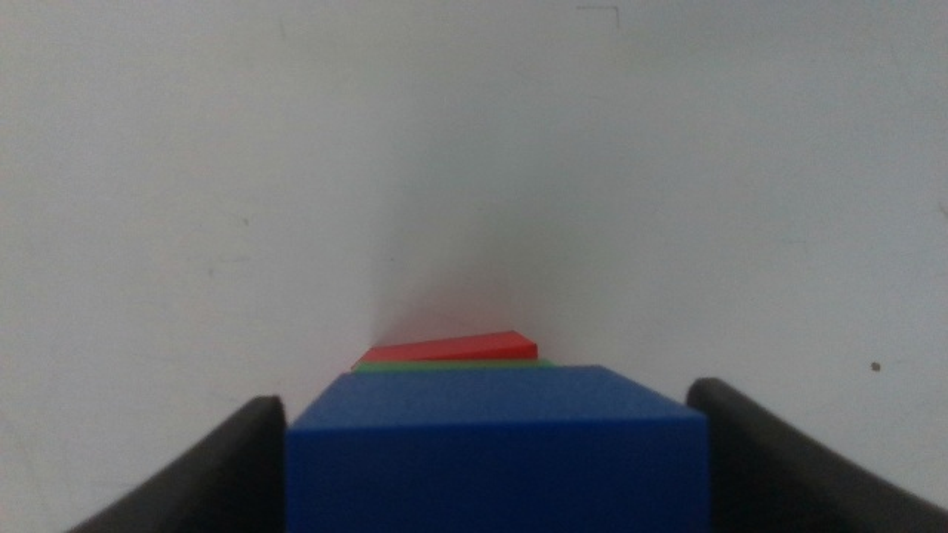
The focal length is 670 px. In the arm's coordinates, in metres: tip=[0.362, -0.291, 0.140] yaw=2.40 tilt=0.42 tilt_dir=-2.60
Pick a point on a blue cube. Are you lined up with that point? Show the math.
Blue cube: at (522, 450)
Where the gripper would land: (495, 441)
Gap right in the picture ≈ 0.002 m
Gap up in the picture ≈ 0.003 m
Picture right, in the arm's axes = (cos(yaw), sin(yaw)) = (cos(2.40), sin(2.40)) = (-0.737, 0.675)
Picture up, in the arm's axes = (-sin(yaw), cos(yaw)) = (-0.675, -0.737)
Move = gap right * picture right + gap up * picture up = 0.002 * (-0.737, 0.675) + 0.003 * (-0.675, -0.737) = (-0.003, -0.001) m
Goal = tip + move = (0.362, -0.291) + (-0.003, -0.001) = (0.359, -0.292) m
Length of the move = sqrt((-0.003)^2 + (-0.001)^2) = 0.003 m
Lined up (within 0.02 m)? 0.003 < 0.02, so yes
